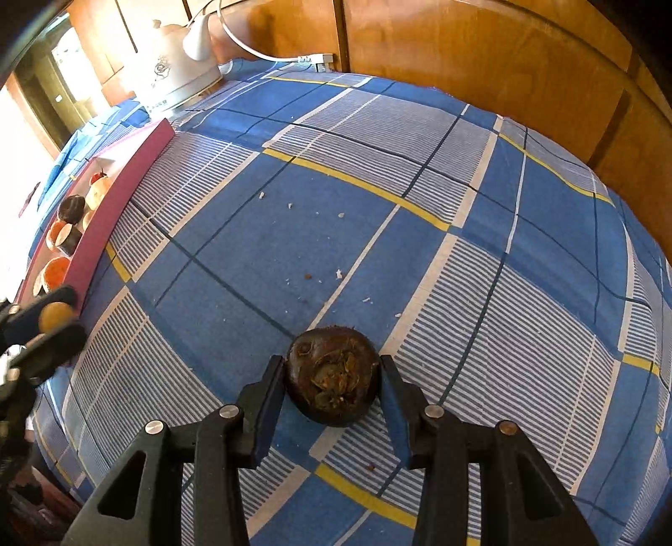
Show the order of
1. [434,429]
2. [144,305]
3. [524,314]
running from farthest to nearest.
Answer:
[144,305]
[524,314]
[434,429]

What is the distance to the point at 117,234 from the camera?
17.3 cm

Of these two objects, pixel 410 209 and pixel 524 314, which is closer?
pixel 524 314

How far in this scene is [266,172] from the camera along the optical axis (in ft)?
0.596

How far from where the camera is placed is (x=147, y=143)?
0.640ft

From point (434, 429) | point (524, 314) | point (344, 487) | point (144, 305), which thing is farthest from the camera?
point (144, 305)

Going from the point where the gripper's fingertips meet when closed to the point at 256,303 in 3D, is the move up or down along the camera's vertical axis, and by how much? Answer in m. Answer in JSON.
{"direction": "up", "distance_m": 0.031}

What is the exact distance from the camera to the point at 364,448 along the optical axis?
10.2cm

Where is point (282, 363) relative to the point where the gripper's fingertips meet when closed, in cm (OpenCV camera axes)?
(-2.2, -0.6, -2.0)

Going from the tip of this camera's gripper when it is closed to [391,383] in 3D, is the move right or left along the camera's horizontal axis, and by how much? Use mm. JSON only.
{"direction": "right", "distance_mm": 22}

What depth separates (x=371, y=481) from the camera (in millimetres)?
95

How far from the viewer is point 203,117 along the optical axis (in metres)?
0.241

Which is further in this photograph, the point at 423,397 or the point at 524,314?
the point at 524,314

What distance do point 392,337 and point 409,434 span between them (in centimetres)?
6.1

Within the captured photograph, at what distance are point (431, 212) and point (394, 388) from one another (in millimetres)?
115

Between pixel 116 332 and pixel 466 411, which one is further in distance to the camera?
pixel 116 332

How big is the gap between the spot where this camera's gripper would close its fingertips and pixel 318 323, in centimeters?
2.2

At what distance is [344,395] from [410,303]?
0.060m

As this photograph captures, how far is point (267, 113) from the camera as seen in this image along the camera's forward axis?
22.3 cm

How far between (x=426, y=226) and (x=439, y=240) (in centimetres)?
1.2

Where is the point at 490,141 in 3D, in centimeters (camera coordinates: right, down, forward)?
(15.2, -14.4, 17.9)

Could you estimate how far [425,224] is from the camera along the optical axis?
0.149 metres

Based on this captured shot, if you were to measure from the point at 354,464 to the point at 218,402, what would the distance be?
0.245 feet

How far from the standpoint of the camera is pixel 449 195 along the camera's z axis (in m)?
0.157

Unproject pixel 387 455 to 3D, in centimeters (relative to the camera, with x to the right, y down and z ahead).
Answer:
(2.6, 7.4, 10.0)

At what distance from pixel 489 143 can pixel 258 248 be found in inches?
8.88

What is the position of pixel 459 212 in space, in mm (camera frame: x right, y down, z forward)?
(85, -54, 150)
